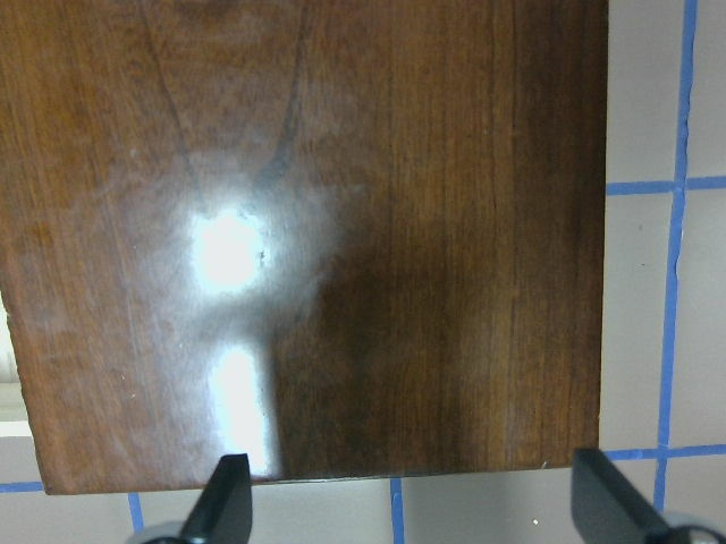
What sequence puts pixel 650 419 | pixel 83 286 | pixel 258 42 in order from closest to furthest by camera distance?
pixel 258 42, pixel 83 286, pixel 650 419

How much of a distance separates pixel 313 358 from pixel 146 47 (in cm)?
14.2

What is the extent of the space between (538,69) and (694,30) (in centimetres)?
28.8

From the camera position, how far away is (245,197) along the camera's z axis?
0.21 m

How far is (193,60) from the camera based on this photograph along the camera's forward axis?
20.3 cm

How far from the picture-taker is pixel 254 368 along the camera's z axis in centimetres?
23.1

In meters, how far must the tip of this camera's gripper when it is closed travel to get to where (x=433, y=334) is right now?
0.08

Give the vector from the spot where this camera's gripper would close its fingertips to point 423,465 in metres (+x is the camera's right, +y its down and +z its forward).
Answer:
(0.014, 0.030, 0.080)

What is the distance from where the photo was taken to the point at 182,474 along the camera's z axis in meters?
0.24

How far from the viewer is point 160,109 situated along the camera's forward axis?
0.21m

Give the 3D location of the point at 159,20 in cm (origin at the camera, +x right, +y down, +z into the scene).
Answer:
(-7.9, -9.7, 20.0)

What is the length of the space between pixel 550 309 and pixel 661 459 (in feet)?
1.14

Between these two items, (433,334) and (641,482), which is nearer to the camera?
(433,334)

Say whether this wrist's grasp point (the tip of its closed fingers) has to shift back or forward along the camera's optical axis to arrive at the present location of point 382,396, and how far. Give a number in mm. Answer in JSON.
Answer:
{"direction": "forward", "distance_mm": 73}

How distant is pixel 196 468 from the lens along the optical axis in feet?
0.79

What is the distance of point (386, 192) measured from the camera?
8.42 inches

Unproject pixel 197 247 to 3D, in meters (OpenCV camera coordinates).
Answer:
(-0.070, -0.011, 0.220)

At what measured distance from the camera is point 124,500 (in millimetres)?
485

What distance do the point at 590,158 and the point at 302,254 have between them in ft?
0.40

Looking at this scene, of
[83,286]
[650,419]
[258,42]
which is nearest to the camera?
[258,42]

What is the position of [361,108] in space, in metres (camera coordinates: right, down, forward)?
(-0.002, -0.065, 0.207)

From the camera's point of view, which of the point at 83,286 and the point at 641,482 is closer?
the point at 83,286

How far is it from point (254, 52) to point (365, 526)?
0.43 m

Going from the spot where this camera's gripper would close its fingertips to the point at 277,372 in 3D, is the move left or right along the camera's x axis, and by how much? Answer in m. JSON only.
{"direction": "left", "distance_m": 0.051}

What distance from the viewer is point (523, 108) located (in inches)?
8.12

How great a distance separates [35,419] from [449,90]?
0.23 m
